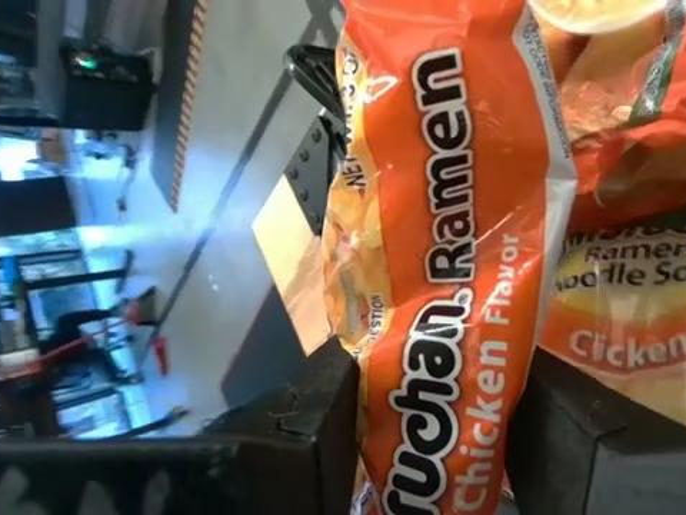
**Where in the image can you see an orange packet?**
(443,286)

